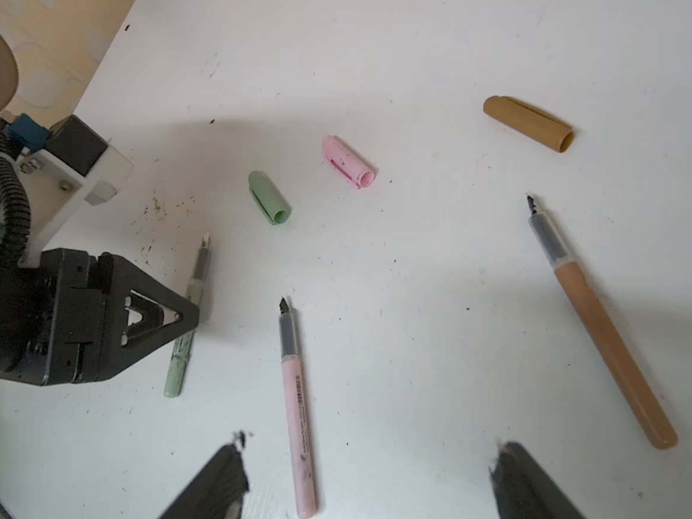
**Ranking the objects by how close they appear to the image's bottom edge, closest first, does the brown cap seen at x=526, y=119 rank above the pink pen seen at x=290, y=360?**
no

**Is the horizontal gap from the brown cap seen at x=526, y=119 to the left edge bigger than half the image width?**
yes

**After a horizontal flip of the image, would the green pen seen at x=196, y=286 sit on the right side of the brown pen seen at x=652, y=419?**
yes

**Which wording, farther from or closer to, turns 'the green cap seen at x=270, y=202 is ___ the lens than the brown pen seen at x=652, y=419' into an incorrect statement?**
closer to

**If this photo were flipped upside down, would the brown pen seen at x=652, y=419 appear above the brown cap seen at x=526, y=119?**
yes

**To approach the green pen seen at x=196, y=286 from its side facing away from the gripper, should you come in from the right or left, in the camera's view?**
left

